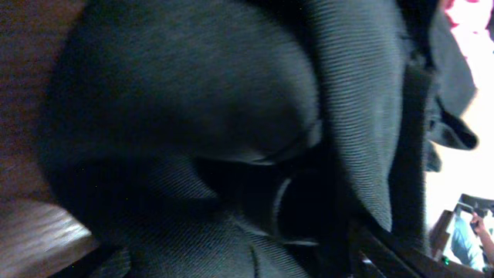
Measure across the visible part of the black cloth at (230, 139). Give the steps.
Physical size ≈ 15.5 cm
Endpoints: (39, 139), (427, 139)
Size in pixels = 427 − 39 = 388 px
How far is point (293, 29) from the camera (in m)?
0.08
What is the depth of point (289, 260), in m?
0.10
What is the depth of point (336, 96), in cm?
8.3
